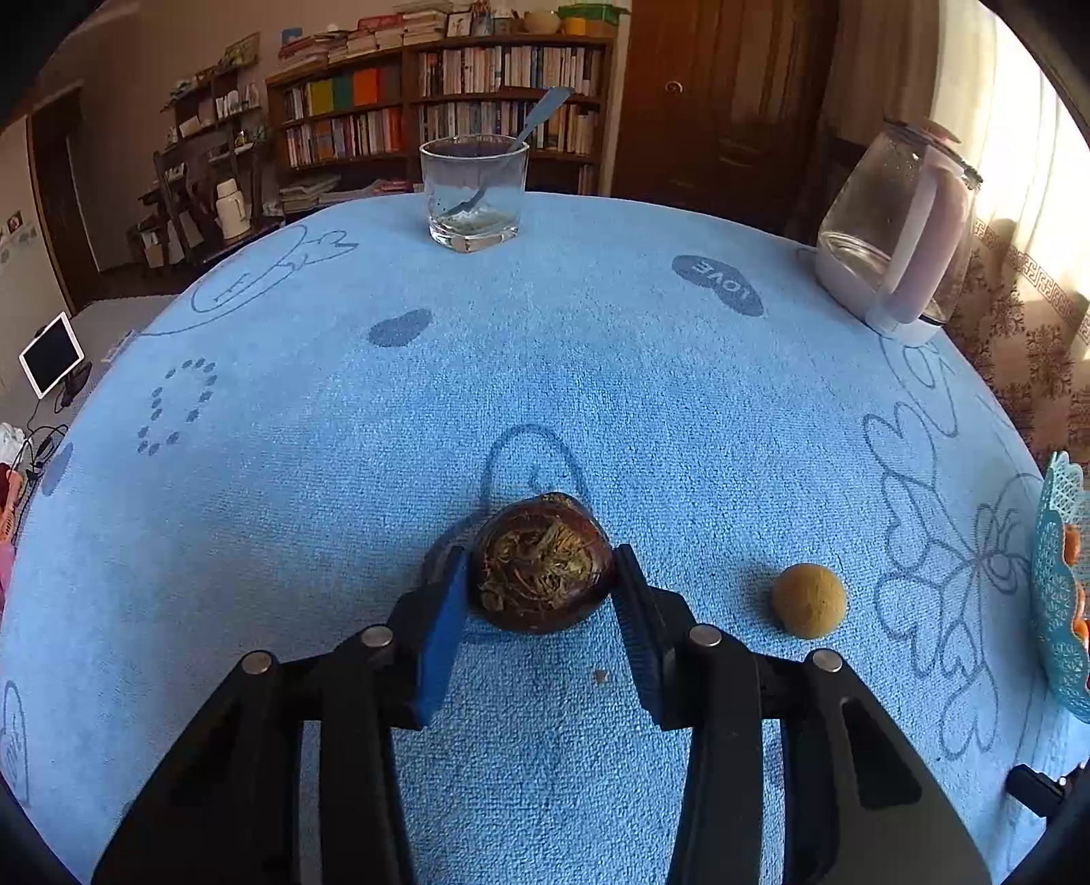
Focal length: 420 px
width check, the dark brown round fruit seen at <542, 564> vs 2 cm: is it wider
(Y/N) Y
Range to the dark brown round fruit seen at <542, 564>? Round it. Judging by eye, the dark brown round fruit seen at <542, 564> is 10 cm from the camera.
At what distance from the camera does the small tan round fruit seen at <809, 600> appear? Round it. The picture puts the small tan round fruit seen at <809, 600> at a depth of 11 cm.
